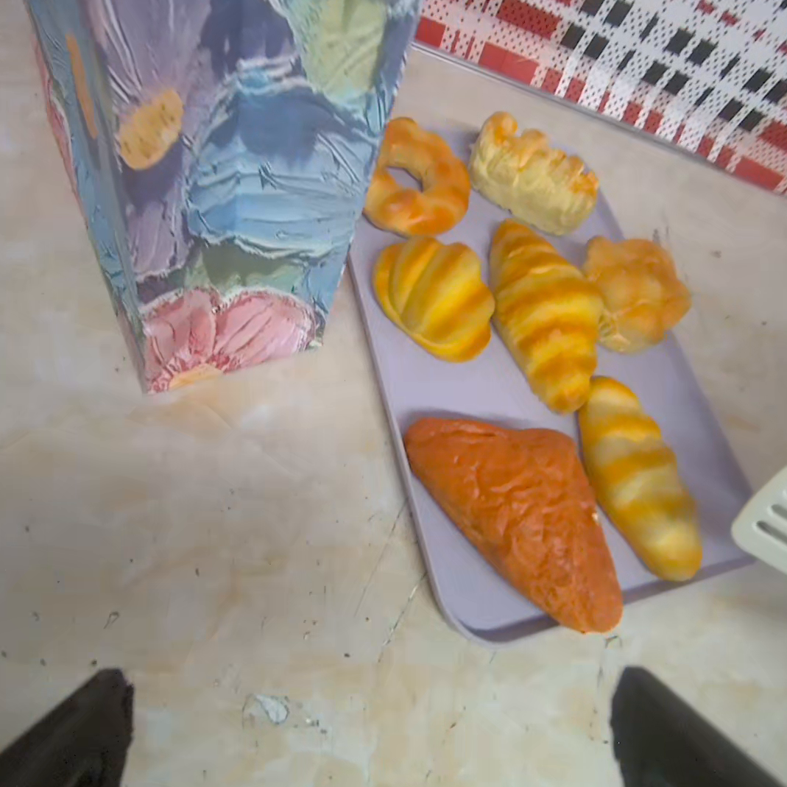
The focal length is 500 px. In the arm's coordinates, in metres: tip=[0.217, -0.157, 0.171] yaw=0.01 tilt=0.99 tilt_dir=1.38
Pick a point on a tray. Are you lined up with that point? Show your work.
Tray: at (486, 379)
Going straight down, the gripper lands at: (262, 704)
Gap right in the image ≈ 0.138 m
Gap up in the image ≈ 0.187 m
Image right, in the arm's axes = (cos(yaw), sin(yaw)) = (cos(0.01), sin(0.01)) = (1.000, 0.010)
Image up, in the arm's axes = (-sin(yaw), cos(yaw)) = (-0.010, 1.000)
Move = gap right × image right + gap up × image up = 0.138 × (1.000, 0.010) + 0.187 × (-0.010, 1.000) = (0.136, 0.188) m
Goal = tip + move = (0.217, -0.157) + (0.136, 0.188) = (0.353, 0.031) m
Length of the move = √(0.136² + 0.188²) = 0.232 m
Lined up (within 0.02 m)? 0.232 ≥ 0.02, so no
